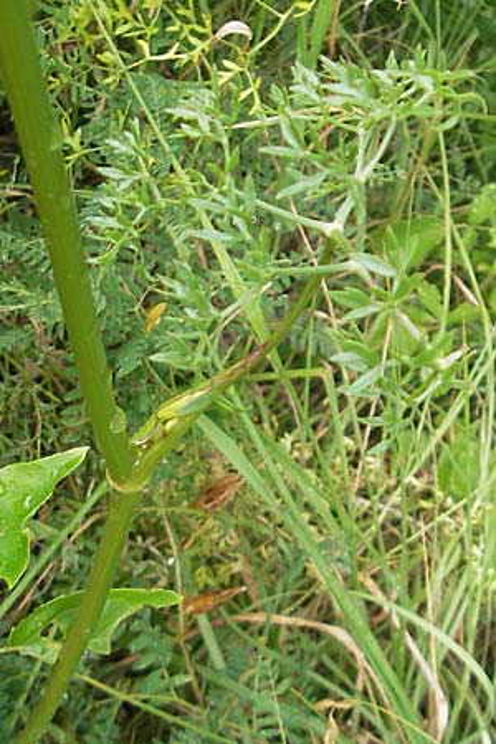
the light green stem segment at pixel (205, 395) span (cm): 9
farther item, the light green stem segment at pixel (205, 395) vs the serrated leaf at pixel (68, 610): serrated leaf
